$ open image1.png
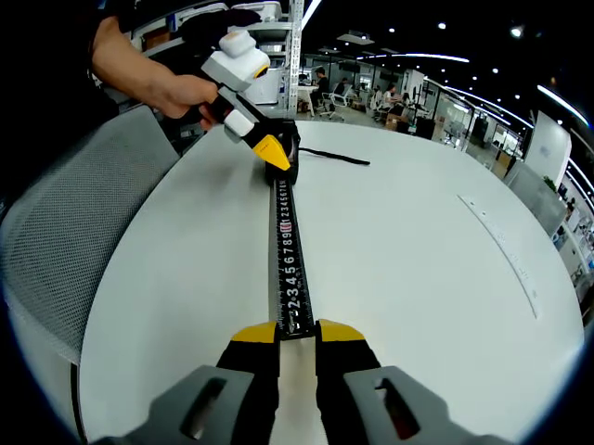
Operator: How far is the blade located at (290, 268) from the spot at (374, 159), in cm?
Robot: 32.3 cm.
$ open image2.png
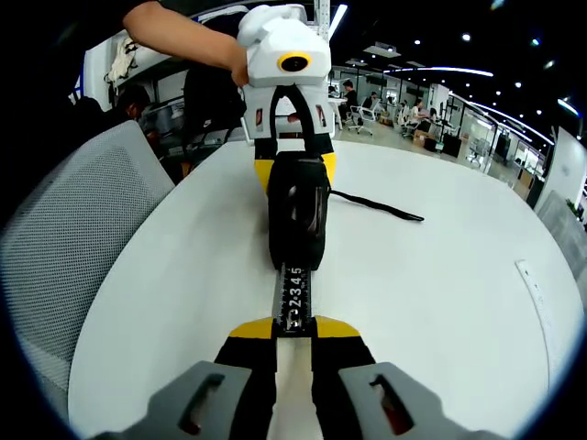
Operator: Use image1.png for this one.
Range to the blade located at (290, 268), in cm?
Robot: 15.2 cm.
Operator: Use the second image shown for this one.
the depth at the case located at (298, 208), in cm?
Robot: 13.6 cm.
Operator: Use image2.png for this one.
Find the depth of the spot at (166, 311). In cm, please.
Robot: 12.6 cm.
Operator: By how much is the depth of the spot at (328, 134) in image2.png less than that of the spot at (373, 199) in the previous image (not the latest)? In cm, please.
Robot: 7.6 cm.
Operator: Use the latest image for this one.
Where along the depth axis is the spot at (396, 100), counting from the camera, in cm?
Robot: 431.4 cm.
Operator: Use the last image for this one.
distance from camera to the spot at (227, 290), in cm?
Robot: 15.0 cm.
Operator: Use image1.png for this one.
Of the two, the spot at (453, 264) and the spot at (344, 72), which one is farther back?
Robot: The spot at (344, 72).
